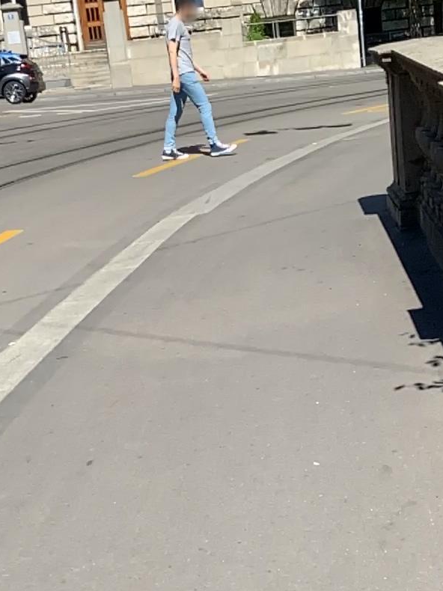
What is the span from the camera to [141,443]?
13.8 ft

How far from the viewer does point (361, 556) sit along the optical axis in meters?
3.11

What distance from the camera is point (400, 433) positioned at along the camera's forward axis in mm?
3982

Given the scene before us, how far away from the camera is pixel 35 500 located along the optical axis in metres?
3.83

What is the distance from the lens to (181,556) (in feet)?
10.7

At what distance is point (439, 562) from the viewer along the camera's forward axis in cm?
302

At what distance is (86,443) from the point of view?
14.1 ft
